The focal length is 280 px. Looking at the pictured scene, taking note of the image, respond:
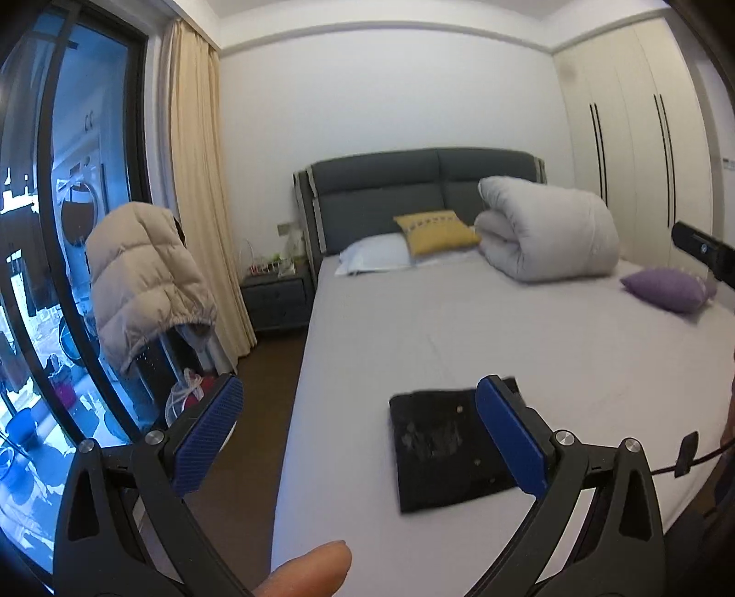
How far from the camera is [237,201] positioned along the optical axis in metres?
1.699

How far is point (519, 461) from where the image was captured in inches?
2.79

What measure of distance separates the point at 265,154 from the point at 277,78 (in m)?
0.582

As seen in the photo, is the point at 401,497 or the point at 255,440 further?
the point at 255,440

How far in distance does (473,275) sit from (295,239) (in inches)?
44.98

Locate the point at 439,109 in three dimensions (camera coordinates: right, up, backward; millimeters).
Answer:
(548, 1333, -1632)

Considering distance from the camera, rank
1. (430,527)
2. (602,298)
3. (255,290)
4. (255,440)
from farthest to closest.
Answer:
(255,290) > (255,440) > (602,298) > (430,527)

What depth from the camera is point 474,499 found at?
0.368 m

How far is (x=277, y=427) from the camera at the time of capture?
1.354 m

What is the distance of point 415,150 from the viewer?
163.2cm

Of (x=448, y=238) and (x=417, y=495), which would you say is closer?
(x=417, y=495)

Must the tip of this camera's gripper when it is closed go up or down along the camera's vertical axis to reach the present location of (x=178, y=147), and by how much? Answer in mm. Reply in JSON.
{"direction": "up", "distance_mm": 846}

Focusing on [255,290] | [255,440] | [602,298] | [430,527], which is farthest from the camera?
[255,290]

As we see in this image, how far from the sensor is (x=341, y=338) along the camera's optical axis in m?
0.998

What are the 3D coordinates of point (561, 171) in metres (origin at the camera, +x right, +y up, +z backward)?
(1.744, 1.107, -1.843)

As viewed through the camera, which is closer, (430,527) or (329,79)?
(430,527)

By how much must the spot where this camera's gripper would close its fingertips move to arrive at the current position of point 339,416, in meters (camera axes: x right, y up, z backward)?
(-0.053, -0.245, -0.507)

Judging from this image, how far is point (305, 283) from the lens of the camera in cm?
182.8

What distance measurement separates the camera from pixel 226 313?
5.266 ft

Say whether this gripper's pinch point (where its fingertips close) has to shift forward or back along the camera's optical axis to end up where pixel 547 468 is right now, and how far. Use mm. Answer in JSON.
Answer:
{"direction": "back", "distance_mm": 75}

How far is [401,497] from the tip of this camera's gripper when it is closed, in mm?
412

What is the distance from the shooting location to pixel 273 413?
4.800 feet

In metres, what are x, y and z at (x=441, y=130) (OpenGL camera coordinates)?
(0.559, 1.178, -1.680)

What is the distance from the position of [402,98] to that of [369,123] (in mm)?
312

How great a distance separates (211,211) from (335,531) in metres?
1.697

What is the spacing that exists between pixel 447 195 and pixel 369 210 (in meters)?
0.529

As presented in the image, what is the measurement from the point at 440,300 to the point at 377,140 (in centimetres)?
118.4
